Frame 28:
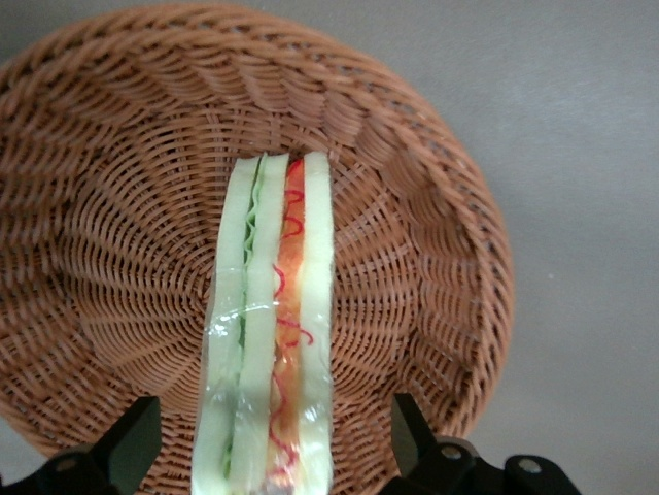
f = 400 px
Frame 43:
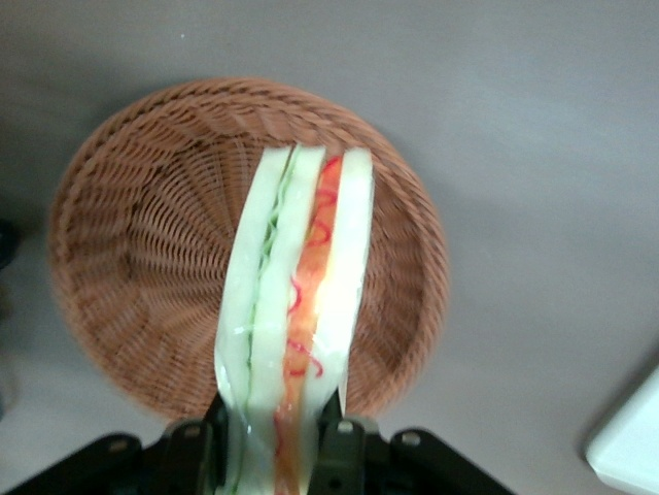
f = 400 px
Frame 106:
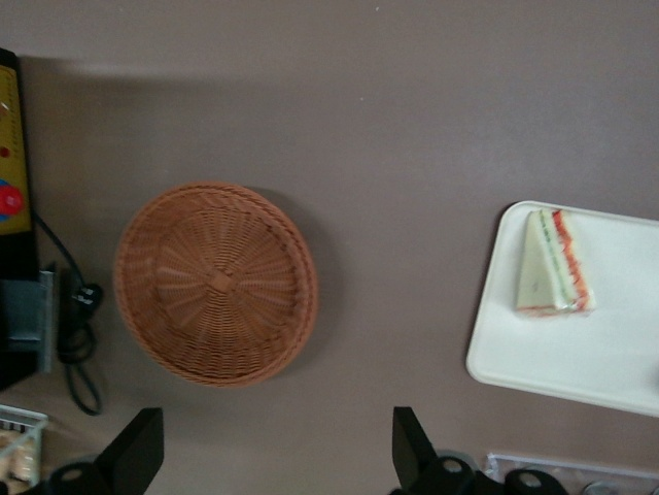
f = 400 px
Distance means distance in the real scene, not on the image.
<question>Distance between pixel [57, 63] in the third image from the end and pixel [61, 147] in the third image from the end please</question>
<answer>0.051m</answer>
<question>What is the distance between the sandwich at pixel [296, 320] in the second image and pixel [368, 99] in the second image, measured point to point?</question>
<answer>0.216m</answer>
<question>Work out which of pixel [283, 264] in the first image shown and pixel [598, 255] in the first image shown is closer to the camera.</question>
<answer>Pixel [283, 264] in the first image shown</answer>
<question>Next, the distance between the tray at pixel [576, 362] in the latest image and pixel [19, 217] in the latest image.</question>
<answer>0.831m</answer>
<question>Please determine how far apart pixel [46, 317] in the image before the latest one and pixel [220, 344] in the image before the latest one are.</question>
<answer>0.333m</answer>
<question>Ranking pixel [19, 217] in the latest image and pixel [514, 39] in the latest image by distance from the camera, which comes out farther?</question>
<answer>Pixel [19, 217] in the latest image</answer>
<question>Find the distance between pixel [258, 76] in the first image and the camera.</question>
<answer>0.176m</answer>
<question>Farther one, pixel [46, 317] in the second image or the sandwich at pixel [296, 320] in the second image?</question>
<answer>Pixel [46, 317] in the second image</answer>
